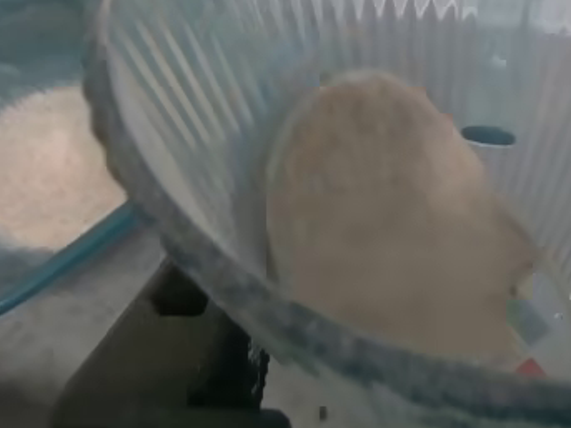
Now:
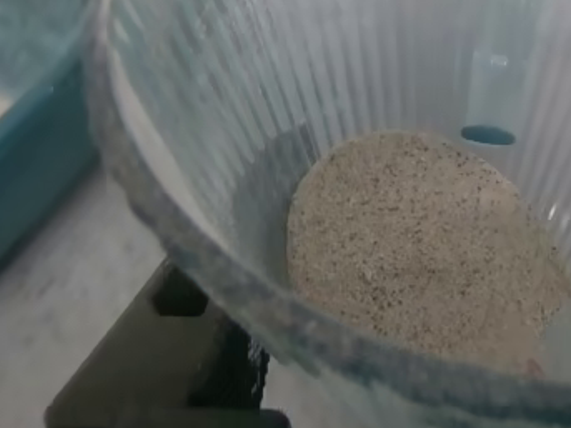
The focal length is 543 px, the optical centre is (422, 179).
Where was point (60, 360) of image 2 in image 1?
hidden
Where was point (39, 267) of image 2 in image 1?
[147, 247]
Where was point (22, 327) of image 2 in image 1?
[131, 295]
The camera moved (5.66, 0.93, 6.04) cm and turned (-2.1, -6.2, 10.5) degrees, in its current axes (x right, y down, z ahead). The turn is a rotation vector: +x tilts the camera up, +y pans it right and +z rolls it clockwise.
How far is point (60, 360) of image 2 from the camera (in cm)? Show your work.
Match in image 1: hidden, so can't triangulate
Estimated depth: about 20.1 cm
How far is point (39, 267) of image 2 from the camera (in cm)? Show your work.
Match in image 1: (147, 247)
Lens distortion: small
Corrected for the turn = (147, 247) rotated by (2.1, 6.2, -10.5) degrees = (232, 266)
Disparity in x = 232 - 39 = 193 px
Pixels from centre = 232 - 422 = -190 px
Depth = (focal length * move right - pixels from centre * move ahead) / disparity = (543 * 5.66 - (-190) * 6.04) / 193 = (3073.38 - (-1147.6)) / 193 = 4220.98 / 193 = 21.9 cm
